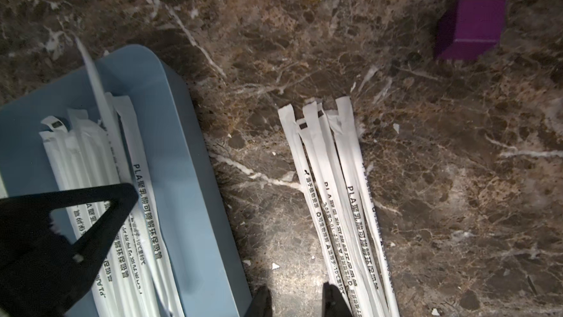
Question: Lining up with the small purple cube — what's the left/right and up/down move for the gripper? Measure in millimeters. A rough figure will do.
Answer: 119 mm to the right; 102 mm up

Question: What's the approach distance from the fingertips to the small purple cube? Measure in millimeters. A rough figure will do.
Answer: 111 mm

